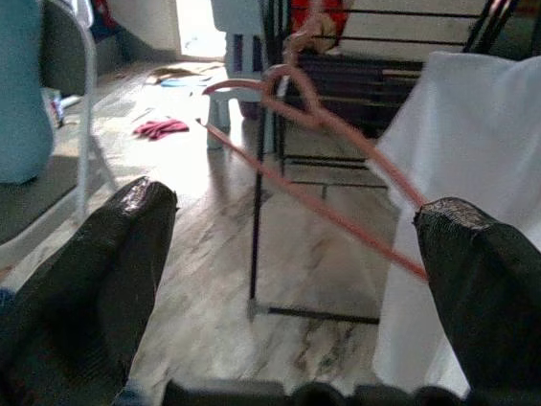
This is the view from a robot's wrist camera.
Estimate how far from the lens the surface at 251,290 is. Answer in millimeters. 914 mm
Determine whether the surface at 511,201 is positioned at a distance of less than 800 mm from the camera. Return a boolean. true
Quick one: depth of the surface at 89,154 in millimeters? 754 mm
